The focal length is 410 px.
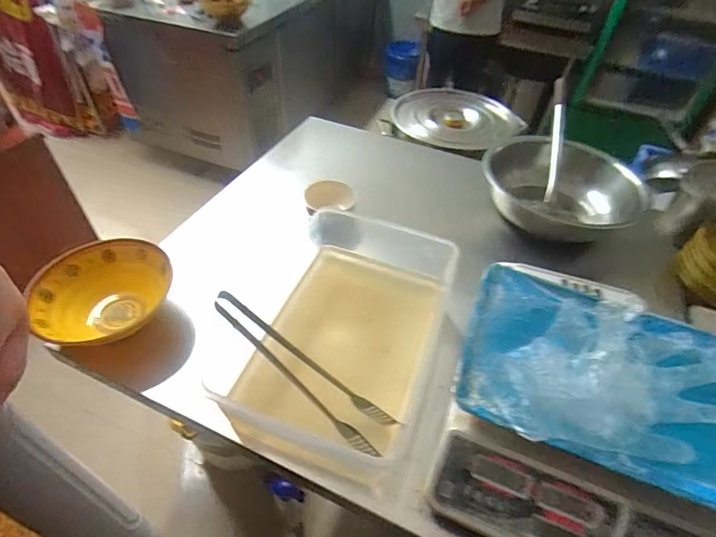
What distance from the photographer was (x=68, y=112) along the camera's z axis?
225.0 centimetres

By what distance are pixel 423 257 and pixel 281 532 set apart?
95.3cm

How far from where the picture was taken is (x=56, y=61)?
2063 mm

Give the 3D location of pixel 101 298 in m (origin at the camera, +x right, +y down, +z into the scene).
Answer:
(-0.395, 0.046, 0.621)

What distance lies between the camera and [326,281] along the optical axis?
70.7 centimetres

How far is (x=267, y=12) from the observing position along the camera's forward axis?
1804mm

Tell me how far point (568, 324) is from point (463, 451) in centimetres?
20.8

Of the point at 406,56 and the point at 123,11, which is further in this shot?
the point at 406,56

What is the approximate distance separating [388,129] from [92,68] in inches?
67.14

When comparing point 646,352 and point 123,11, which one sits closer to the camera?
point 646,352

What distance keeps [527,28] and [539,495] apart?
6.011 feet

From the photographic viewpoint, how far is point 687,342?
51.9cm

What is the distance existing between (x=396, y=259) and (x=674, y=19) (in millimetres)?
1884

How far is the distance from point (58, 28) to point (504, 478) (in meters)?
2.58

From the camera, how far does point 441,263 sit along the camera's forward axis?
2.171 ft

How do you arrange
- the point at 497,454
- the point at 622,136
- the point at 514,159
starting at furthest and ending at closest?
1. the point at 622,136
2. the point at 514,159
3. the point at 497,454

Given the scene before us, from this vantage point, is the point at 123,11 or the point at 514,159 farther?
the point at 123,11

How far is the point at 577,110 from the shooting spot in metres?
2.08

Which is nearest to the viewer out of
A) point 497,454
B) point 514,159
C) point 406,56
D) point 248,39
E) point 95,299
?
point 497,454

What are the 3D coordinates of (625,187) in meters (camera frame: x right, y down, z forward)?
(0.514, -0.156, 0.779)

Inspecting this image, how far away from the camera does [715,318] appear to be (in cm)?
70.0

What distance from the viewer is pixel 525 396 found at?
1.507ft

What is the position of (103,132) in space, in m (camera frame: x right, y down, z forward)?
(-1.438, -0.771, 2.278)
